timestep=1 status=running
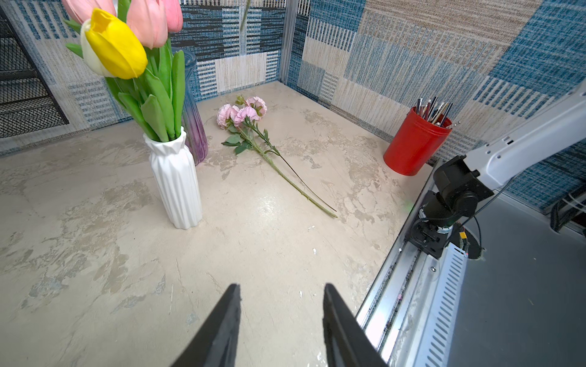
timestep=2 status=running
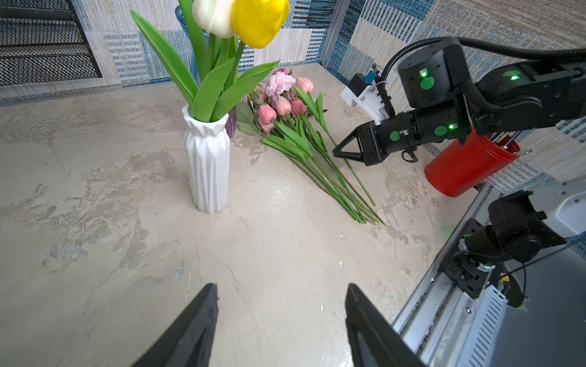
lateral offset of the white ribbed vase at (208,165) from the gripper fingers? Left by 100 millimeters.
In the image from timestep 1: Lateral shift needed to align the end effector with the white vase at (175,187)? Left by 163 millimeters.
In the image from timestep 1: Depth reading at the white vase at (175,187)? 311 millimeters.
